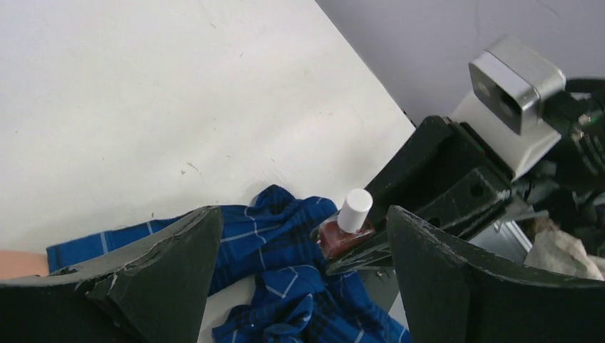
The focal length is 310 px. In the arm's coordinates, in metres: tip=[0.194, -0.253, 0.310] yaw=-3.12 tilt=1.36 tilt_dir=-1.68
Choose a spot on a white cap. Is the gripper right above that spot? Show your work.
White cap: pixel (358, 201)
Going straight down, the gripper lands at: (180, 278)
Error right in the image ≈ 0.041 m
Error up in the image ≈ 0.016 m
Image right, in the arm's axes = (cos(yaw), sin(yaw)) = (cos(-3.12), sin(-3.12)) = (-1.000, -0.022)
Image up, in the arm's axes = (-sin(yaw), cos(yaw)) = (0.022, -1.000)
Move = error right × image right + error up × image up = 0.041 × (-1.000, -0.022) + 0.016 × (0.022, -1.000) = (-0.041, -0.017) m
Target = tip + move = (0.194, -0.253) + (-0.041, -0.017) = (0.153, -0.270) m
Length of the move = √((-0.041)² + (-0.017)²) = 0.044 m
Lined up (within 0.02 m)? 0.044 ≥ 0.02, so no
